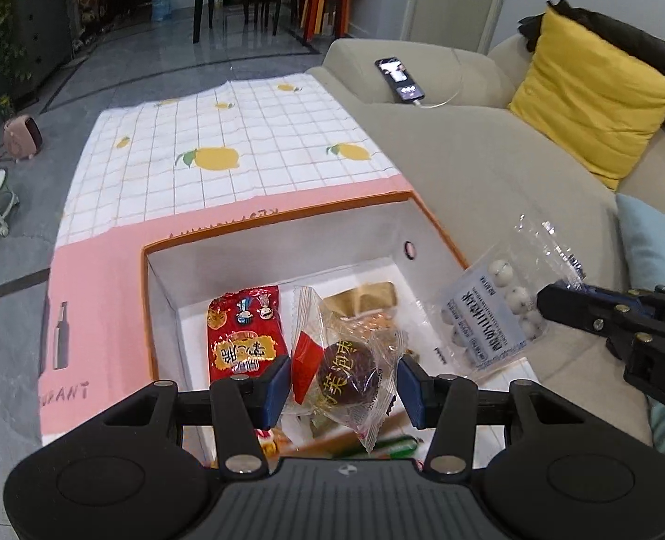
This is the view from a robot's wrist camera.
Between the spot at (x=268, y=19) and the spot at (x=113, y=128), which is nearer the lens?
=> The spot at (x=113, y=128)
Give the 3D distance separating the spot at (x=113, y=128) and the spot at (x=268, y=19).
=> 114.4 inches
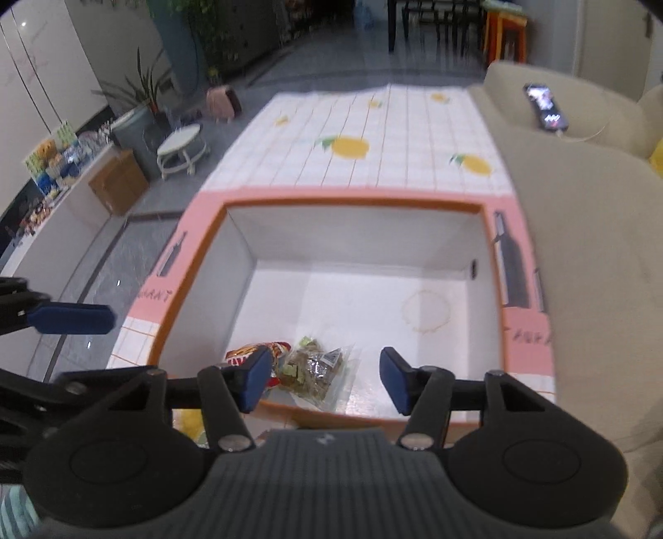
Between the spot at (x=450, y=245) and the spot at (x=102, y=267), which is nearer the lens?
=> The spot at (x=450, y=245)
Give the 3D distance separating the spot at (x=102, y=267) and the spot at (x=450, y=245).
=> 56.3 inches
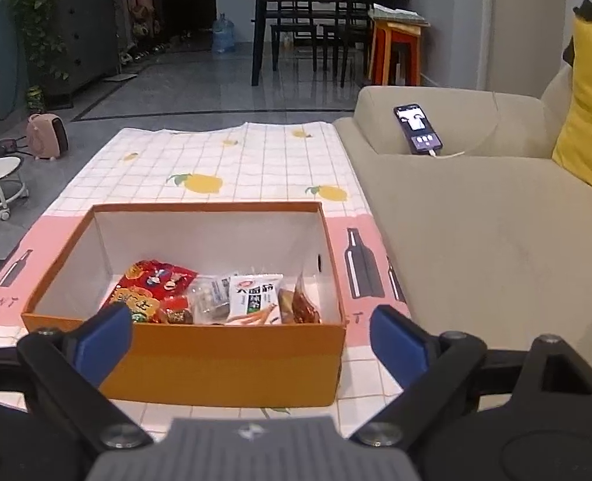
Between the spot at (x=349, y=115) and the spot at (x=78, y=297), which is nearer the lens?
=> The spot at (x=78, y=297)
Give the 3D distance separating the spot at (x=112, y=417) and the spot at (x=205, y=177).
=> 31.8 inches
